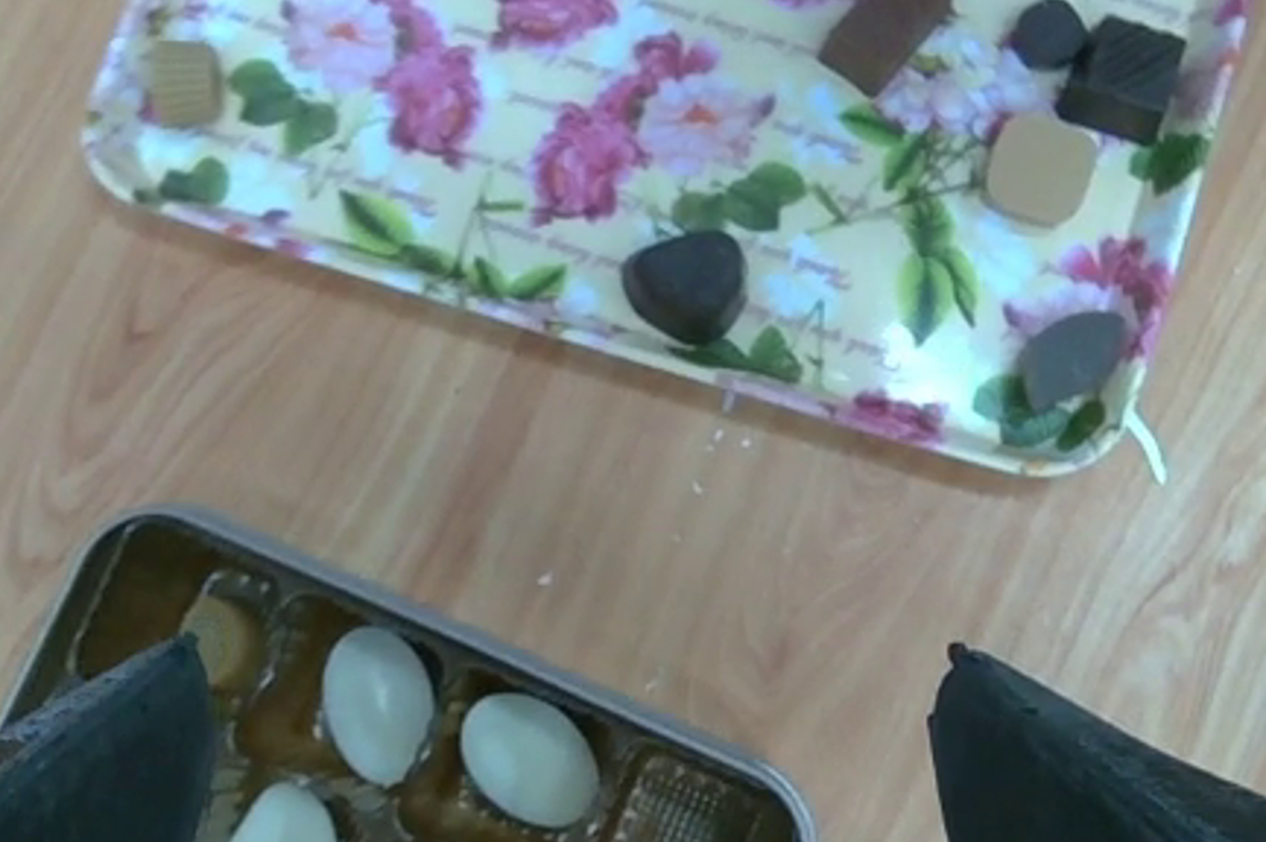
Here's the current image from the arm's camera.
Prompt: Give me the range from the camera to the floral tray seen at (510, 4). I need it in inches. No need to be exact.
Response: 14 inches

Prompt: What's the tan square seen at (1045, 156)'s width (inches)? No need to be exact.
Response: 1 inch

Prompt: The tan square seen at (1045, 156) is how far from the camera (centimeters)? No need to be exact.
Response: 33 centimeters

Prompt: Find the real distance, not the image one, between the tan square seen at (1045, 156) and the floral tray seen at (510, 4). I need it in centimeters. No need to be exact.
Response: 15 centimeters

